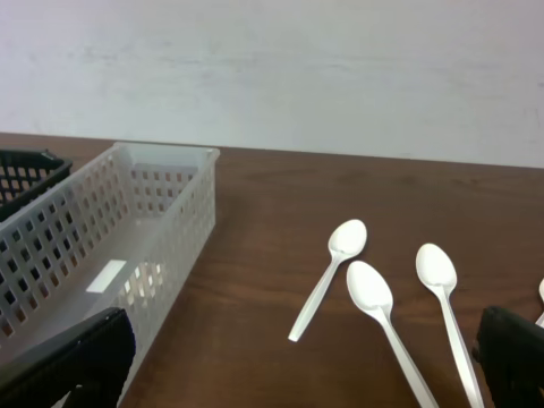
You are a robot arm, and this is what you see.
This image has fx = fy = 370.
Compare the spot at pixel column 7, row 64 with the spot at pixel column 287, row 360: which one is closer to the camera? -> the spot at pixel column 287, row 360
Answer this for the image: the spot at pixel column 77, row 379 closer to the camera than the spot at pixel column 16, row 30? -> yep
depth from camera for the spot at pixel column 278, row 122 -> 60.1 cm
The spot at pixel column 7, row 64 is how far from the spot at pixel column 287, row 360? -> 67.4 cm
Let me know the depth of the spot at pixel column 263, row 24. -> 52.9 cm
How far apart, point to point, are the spot at pixel column 77, row 379 and the spot at pixel column 92, row 354? -> 0.6 cm
What is the true 3D distance from the spot at pixel column 278, row 122 to the spot at pixel column 16, row 30? -> 43.6 cm
